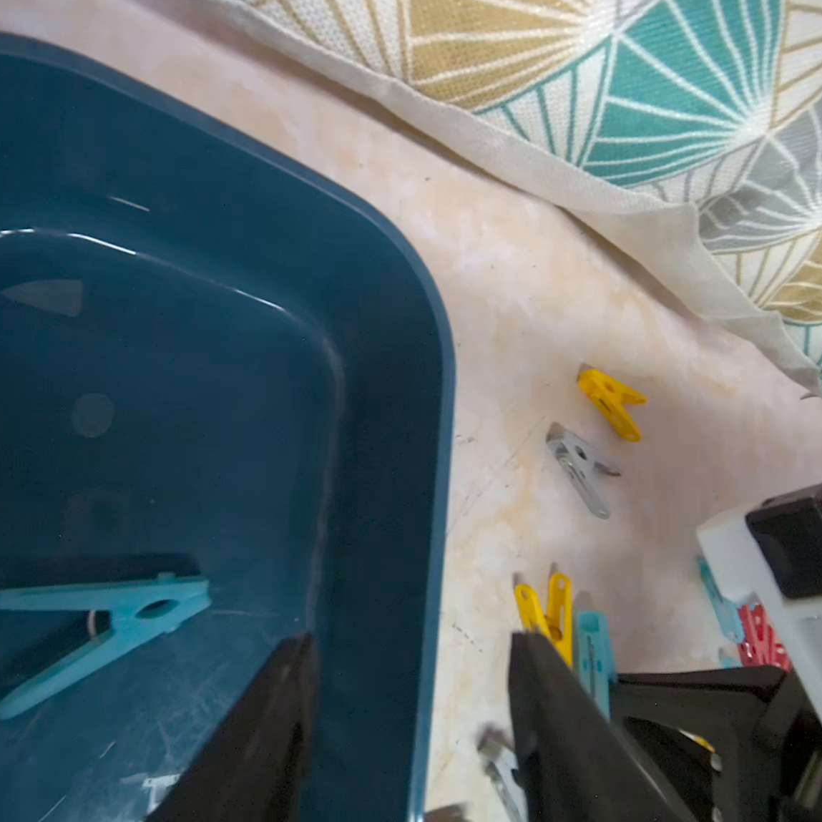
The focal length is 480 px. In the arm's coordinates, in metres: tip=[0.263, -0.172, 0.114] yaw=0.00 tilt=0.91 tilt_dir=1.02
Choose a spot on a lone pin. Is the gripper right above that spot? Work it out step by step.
Lone pin: at (103, 626)
Where the gripper would land: (260, 604)
Error right in the picture: about -0.047 m
Error up in the picture: about -0.002 m
Picture right, in the arm's axes = (cos(yaw), sin(yaw)) = (cos(0.00), sin(0.00)) = (1.000, 0.000)
Picture up, in the arm's axes = (-sin(yaw), cos(yaw)) = (0.000, 1.000)
Move = error right * picture right + error up * picture up = -0.047 * (1.000, 0.000) + (-0.002) * (0.000, 1.000) = (-0.047, -0.002) m
New position = tip + move = (0.263, -0.172) + (-0.047, -0.002) = (0.216, -0.174) m
Length of the move = sqrt((-0.047)^2 + (-0.002)^2) = 0.047 m
Lined up (within 0.02 m)? 0.047 >= 0.02, so no
